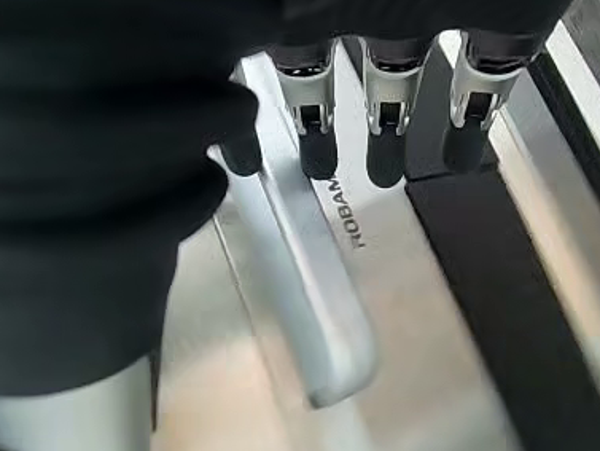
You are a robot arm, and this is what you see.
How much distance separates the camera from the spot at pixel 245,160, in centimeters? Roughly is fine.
16
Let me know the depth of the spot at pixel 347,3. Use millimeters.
78
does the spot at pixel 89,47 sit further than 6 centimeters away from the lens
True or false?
False
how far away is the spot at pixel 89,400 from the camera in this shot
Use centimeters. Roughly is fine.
7
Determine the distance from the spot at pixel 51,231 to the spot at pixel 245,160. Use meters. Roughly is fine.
0.11
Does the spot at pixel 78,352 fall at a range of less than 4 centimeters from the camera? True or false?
False
